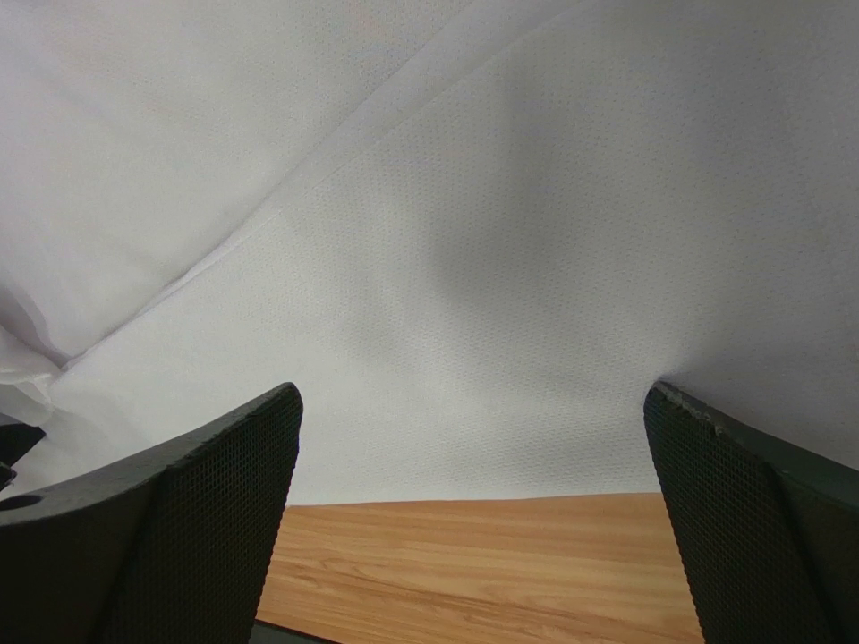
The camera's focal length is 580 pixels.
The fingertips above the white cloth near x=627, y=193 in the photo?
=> No.
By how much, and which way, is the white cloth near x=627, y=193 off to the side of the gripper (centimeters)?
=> Roughly 3.3 cm right.
